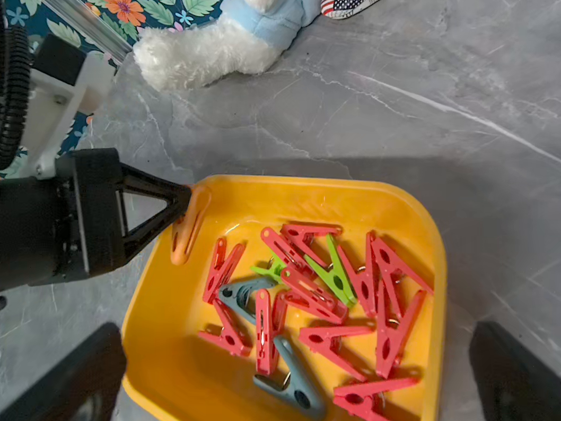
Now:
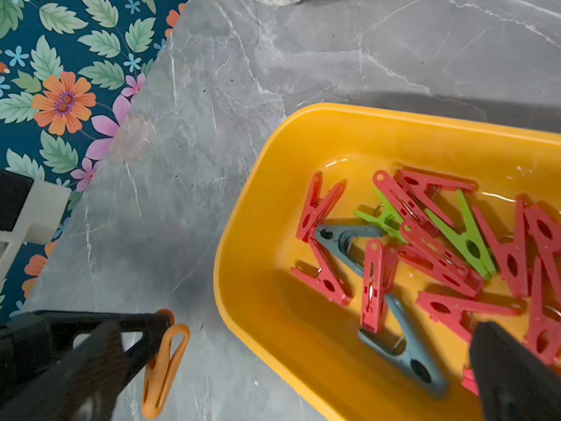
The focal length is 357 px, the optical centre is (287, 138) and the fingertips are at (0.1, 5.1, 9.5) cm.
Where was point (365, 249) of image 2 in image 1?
[256, 299]
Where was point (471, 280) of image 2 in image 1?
[337, 309]
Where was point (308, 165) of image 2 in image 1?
[213, 232]
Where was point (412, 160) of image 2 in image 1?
[293, 215]
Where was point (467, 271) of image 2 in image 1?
[334, 302]
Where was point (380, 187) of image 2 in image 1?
[267, 241]
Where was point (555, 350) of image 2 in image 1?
[395, 354]
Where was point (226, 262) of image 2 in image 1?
[132, 335]
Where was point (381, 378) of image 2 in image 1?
[273, 415]
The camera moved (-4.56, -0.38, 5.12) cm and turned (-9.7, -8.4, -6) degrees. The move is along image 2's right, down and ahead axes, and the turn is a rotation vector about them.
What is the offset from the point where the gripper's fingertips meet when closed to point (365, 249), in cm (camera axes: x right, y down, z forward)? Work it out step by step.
In image 1: (256, 299)
Lens distortion: small
Corrected for the turn = (256, 299) rotated by (9.7, 8.4, 6) degrees = (296, 229)
Parallax in x = 296 − 365 = -69 px
Pixels from centre = 296 − 287 = 9 px
Depth = (focal length × move right − pixels from centre × move ahead) ÷ parallax = (357 × (-4.56) − 9 × 5.12) ÷ (-69) = (-1627.92 − 46.08) ÷ (-69) = -1674 ÷ (-69) = 24.3 cm
Right of the camera ≈ 5.3 cm
Down from the camera ≈ 7.1 cm
Offset = (right, down, depth) − fingertips = (5.3, 7.1, 24.3) − (0.1, 5.1, 9.5) = (5.2, 2.0, 14.8) cm
If I closed now, would that point be between the fingertips? no
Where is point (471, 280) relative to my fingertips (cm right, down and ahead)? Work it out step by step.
In image 1: (337, 309)
Lens distortion: small
Corrected for the turn = (337, 309) rotated by (9.7, 8.4, 6) degrees = (372, 250)
Parallax in x = 372 − 471 = -99 px
Pixels from centre = 372 − 287 = 85 px
Depth = (focal length × move right − pixels from centre × move ahead) ÷ parallax = (357 × (-4.56) − 85 × 5.12) ÷ (-99) = (-1627.92 − 435.2) ÷ (-99) = -2063.12 ÷ (-99) = 20.8 cm
Right of the camera ≈ 10.7 cm
Down from the camera ≈ 7.7 cm
Offset = (right, down, depth) − fingertips = (10.7, 7.7, 20.8) − (0.1, 5.1, 9.5) = (10.6, 2.6, 11.3) cm
If I closed now, would that point be between the fingertips? no
